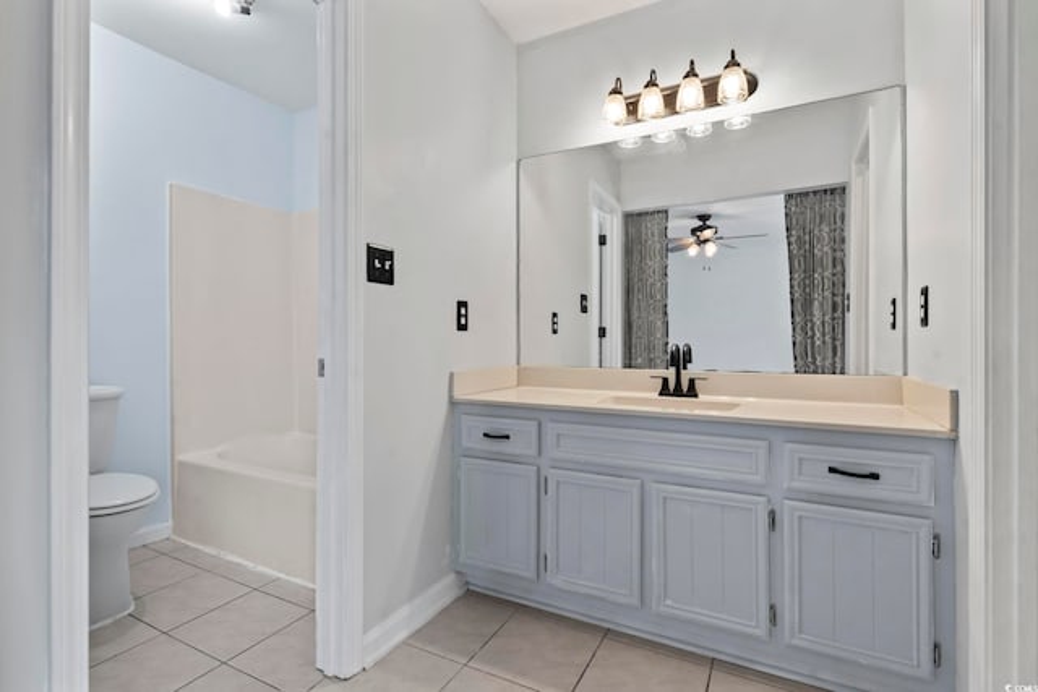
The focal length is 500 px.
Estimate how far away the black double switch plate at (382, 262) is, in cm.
167.5
